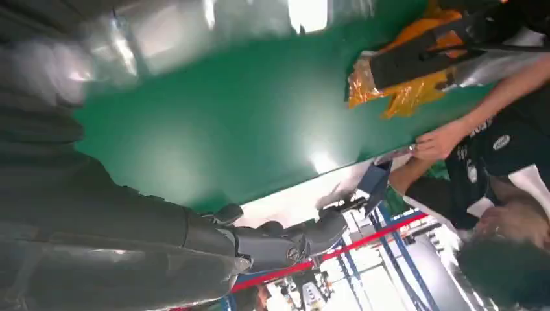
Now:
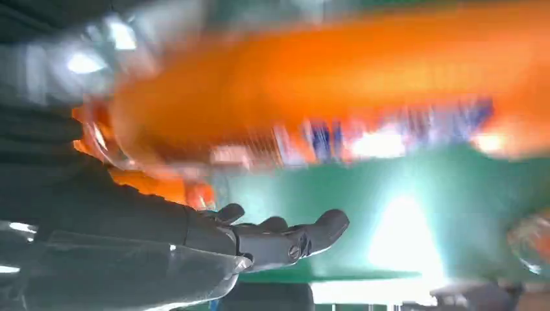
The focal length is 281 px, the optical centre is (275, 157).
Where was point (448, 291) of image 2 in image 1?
[348, 187]
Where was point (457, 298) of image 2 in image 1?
[357, 193]
